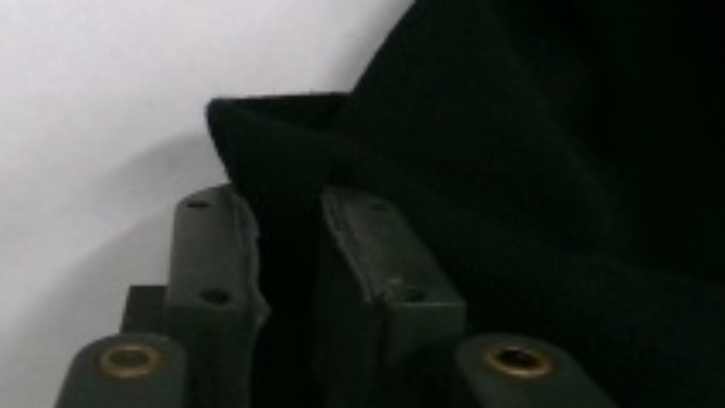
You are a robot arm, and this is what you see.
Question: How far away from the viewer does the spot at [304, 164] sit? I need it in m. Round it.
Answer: 0.11 metres, roughly.

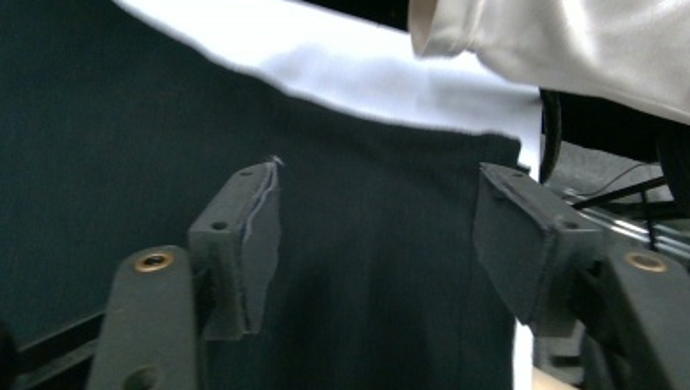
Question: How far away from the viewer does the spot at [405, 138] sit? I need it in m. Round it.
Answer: 0.21 metres, roughly.

